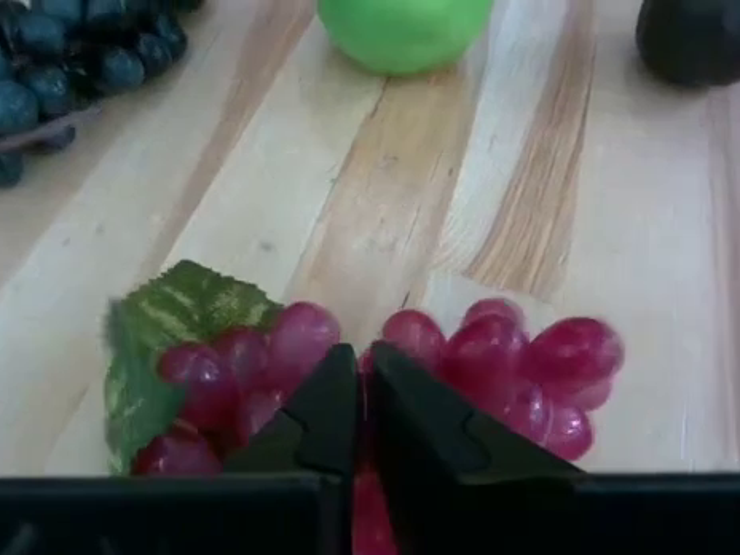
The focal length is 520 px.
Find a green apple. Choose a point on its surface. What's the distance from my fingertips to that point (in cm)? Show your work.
Where the fingertips would meet: pixel (372, 371), depth ≈ 10.9 cm
Green apple: pixel (405, 37), depth ≈ 19.2 cm
Forward = object depth - fingertip depth = 19.2 - 10.9 = 8.3 cm
Right of the fingertips ≈ 2.1 cm
Down from the fingertips ≈ -11.0 cm
Distance = √(forward² + right² + down²) = √(8.3² + 2.1² + (-11.0)²) = 13.9 cm
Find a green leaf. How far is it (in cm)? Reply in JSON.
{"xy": [195, 302], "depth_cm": 13.1}
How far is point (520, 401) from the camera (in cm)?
11.0
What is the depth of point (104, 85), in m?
0.200
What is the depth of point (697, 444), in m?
0.146
